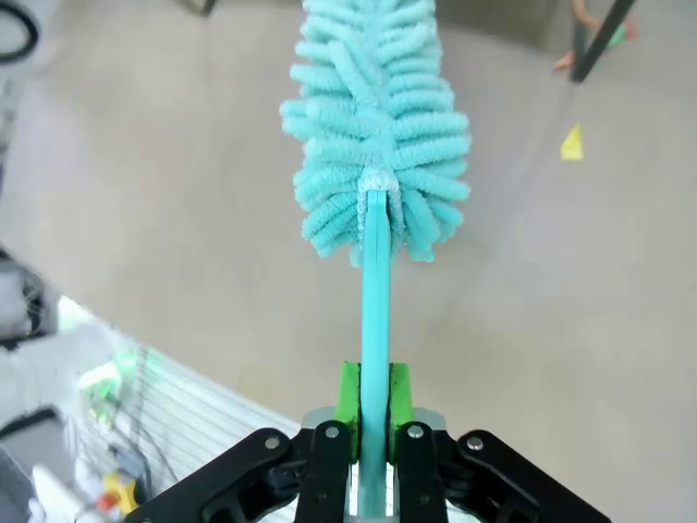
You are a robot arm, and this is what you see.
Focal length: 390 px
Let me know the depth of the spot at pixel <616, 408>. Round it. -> Approx. 29 cm.
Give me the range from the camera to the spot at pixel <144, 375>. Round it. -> Approx. 60 cm.
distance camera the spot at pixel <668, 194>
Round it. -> Approx. 26 cm.
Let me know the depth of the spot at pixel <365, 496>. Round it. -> Approx. 11 cm.
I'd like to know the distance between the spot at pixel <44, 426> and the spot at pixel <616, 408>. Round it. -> Approx. 284 cm.
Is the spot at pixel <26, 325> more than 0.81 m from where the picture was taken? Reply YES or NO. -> YES.
